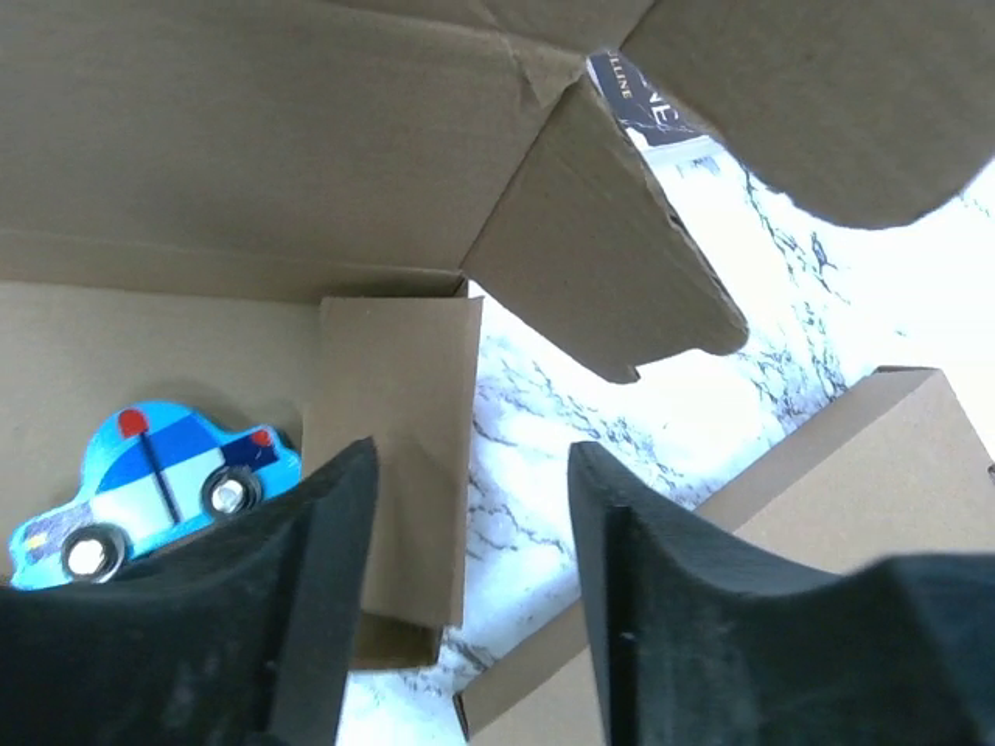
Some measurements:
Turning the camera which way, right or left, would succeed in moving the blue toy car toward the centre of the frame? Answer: Left.
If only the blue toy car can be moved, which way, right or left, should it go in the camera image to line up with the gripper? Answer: Right.
